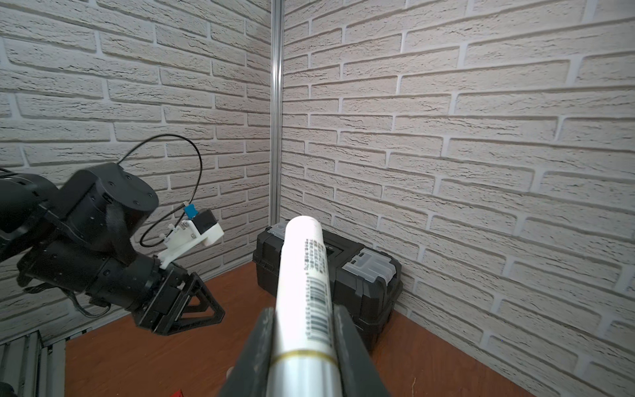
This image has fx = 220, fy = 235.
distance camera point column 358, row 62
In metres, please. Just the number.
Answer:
0.666
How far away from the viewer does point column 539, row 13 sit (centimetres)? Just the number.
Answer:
39.8
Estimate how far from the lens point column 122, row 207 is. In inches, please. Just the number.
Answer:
9.0
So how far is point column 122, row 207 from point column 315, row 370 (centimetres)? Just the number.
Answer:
25.2
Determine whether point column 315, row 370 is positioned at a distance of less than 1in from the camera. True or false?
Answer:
false
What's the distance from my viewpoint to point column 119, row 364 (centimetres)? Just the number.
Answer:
48.6
